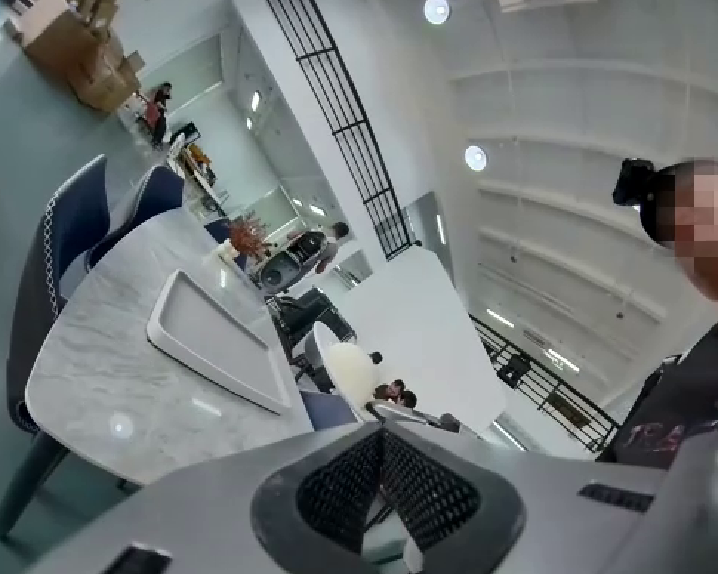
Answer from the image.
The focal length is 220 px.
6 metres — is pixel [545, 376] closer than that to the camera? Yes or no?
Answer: yes
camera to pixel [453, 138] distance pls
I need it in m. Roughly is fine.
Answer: Depth: 4.45 metres.
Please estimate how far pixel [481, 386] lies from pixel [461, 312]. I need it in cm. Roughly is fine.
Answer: roughly 126 centimetres
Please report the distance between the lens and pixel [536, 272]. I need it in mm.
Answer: 4688 millimetres from the camera.
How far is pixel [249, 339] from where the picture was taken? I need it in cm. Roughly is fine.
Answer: Its depth is about 65 centimetres.
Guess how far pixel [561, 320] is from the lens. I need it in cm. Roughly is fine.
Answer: The camera is 444 centimetres from pixel [561, 320].
